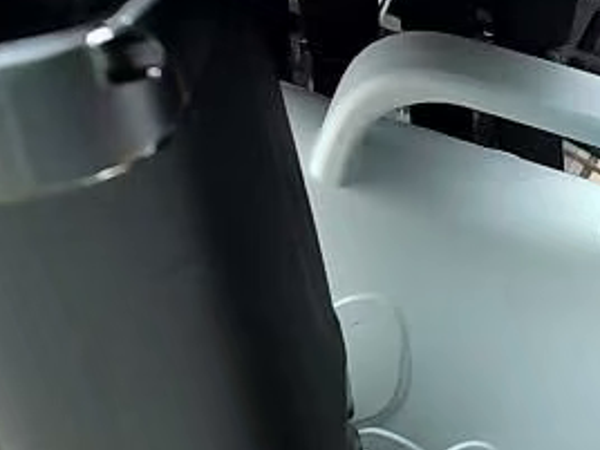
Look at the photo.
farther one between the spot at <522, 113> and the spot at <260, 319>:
spot at <522, 113>
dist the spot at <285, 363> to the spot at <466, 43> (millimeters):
53
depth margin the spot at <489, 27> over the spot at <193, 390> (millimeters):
72
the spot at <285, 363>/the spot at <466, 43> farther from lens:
spot at <466, 43>
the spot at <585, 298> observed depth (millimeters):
113
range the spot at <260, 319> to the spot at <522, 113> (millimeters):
50
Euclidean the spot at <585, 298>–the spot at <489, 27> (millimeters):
63
